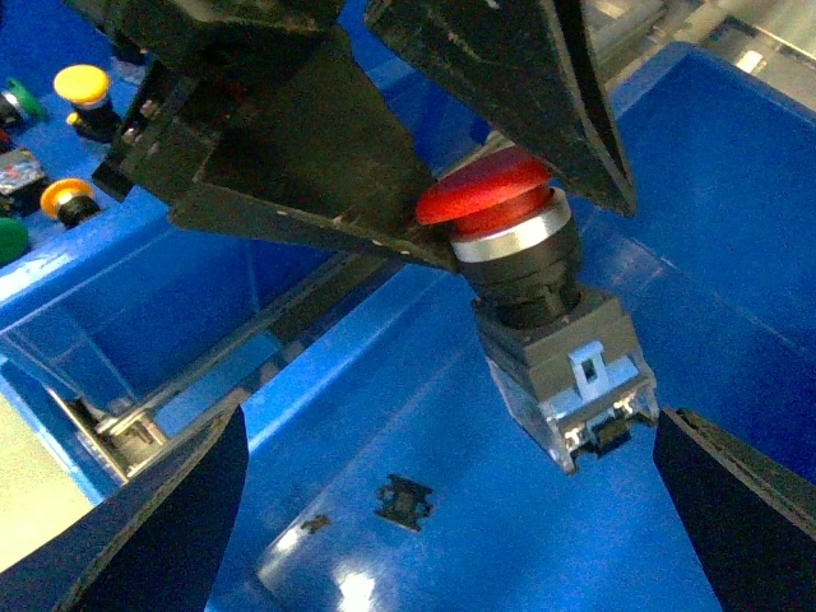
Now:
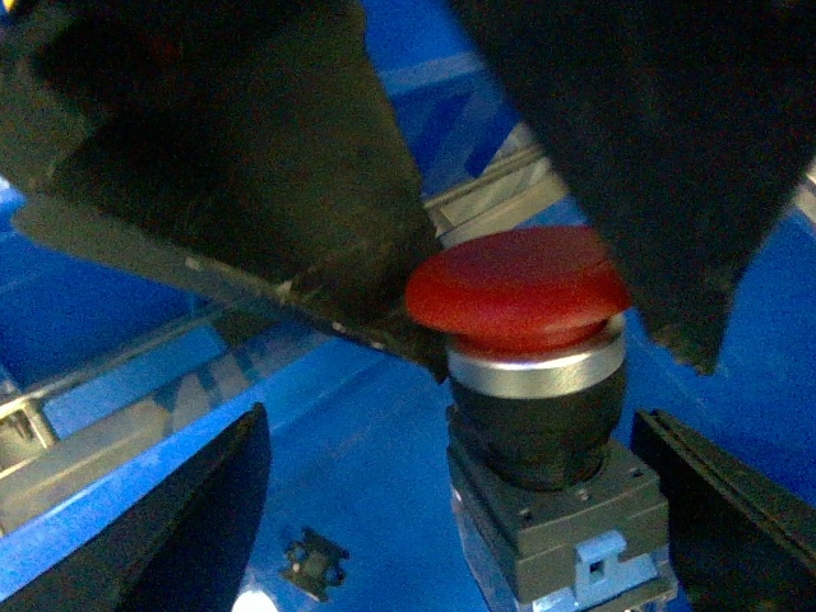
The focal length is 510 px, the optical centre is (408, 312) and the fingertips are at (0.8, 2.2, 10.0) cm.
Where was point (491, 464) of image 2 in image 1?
[504, 320]
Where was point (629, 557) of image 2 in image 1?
[612, 359]
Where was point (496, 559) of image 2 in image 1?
[521, 384]
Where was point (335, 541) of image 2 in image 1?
[418, 481]
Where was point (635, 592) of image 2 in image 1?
[625, 386]
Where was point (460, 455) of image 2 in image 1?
[485, 326]
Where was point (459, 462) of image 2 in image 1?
[485, 332]
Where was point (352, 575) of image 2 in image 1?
[438, 506]
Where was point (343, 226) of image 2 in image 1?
[366, 177]
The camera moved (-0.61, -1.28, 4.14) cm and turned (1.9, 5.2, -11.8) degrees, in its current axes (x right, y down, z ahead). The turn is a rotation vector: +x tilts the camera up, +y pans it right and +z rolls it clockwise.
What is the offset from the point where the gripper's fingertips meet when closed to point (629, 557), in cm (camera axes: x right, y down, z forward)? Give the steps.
In image 1: (612, 359)
Lens distortion: small
With the camera's turn undone = (612, 359) rotated by (-1.9, -5.2, 11.8) degrees = (546, 409)
Parallax in y = 409 - 557 = -148 px
Pixels from centre = 409 - 312 = 97 px
Depth = (focal length * move down - pixels from centre * move ahead) / parallax = (510 * (-1.28) - 97 * 4.14) / (-148) = (-652.8 - 401.58) / (-148) = -1054.38 / (-148) = 7.1 cm
Right of the camera = (x - centre x) * depth / focal length = (629 - 408) * 7.1 / 510 = 3.1 cm
Down from the camera = (y - centre y) * depth / focal length = (557 - 312) * 7.1 / 510 = 3.4 cm
Offset = (right, down, depth) - fingertips = (3.1, 3.4, 7.1) - (0.8, 2.2, 10.0) = (2.3, 1.2, -2.9) cm
Between the fingers? maybe
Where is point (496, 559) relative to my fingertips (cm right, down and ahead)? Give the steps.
In image 1: (521, 384)
Lens distortion: small
With the camera's turn undone = (521, 384) rotated by (-1.9, -5.2, 11.8) degrees = (456, 417)
Parallax in y = 417 - 559 = -142 px
Pixels from centre = 417 - 312 = 105 px
Depth = (focal length * move down - pixels from centre * move ahead) / parallax = (510 * (-1.28) - 105 * 4.14) / (-142) = (-652.8 - 434.7) / (-142) = -1087.5 / (-142) = 7.7 cm
Right of the camera = (x - centre x) * depth / focal length = (496 - 408) * 7.7 / 510 = 1.3 cm
Down from the camera = (y - centre y) * depth / focal length = (559 - 312) * 7.7 / 510 = 3.7 cm
Offset = (right, down, depth) - fingertips = (1.3, 3.7, 7.7) - (0.8, 2.2, 10.0) = (0.5, 1.5, -2.3) cm
Between the fingers? maybe
